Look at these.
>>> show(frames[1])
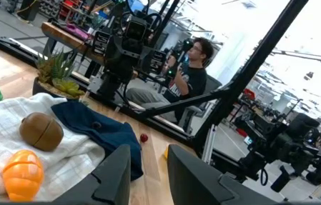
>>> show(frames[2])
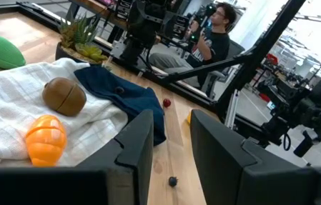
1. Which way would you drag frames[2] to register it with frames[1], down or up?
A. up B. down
B
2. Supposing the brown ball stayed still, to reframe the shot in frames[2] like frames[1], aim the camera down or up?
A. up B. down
A
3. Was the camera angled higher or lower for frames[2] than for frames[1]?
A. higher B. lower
B
